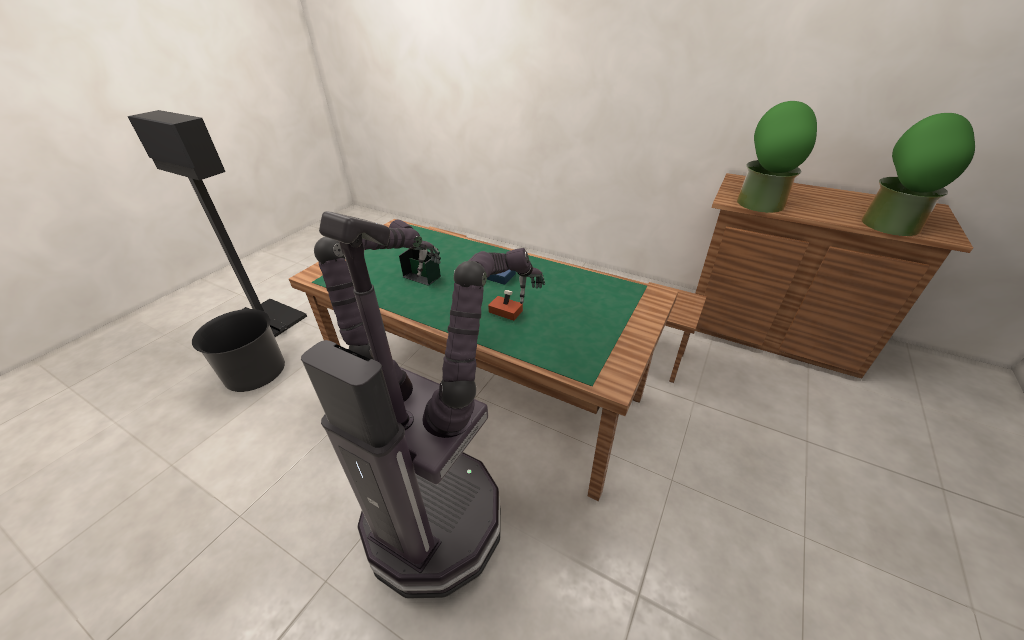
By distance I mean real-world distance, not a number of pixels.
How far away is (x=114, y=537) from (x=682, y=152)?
3936 millimetres

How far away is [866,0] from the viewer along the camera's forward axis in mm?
2198

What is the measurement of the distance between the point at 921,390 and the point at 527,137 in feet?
10.60

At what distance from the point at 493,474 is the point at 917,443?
233.7cm

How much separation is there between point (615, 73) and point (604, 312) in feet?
6.33

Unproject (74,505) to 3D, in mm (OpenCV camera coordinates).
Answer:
(-2205, 935, 2142)

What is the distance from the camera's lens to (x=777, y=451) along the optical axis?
2316 millimetres

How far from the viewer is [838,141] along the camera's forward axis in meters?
2.56

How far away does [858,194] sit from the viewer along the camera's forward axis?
2.60 meters

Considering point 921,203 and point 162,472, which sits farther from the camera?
point 162,472

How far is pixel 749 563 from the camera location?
1.87m

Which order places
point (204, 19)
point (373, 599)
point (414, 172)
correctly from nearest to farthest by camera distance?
point (373, 599) < point (204, 19) < point (414, 172)

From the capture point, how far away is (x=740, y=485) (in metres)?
2.16

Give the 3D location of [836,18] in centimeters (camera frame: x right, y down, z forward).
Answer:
(174.6, -162.2, 228.6)

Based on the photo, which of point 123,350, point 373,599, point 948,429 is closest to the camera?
point 373,599

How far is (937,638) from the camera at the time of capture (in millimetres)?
1649

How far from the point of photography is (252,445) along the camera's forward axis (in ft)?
7.89

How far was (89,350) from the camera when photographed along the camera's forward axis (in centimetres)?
307.5

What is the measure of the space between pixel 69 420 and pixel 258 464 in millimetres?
1338

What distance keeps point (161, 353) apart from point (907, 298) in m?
4.72

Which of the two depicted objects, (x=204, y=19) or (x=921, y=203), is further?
(x=204, y=19)

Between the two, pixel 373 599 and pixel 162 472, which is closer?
pixel 373 599

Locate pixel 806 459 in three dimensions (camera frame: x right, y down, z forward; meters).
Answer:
(1.576, 0.747, 2.275)
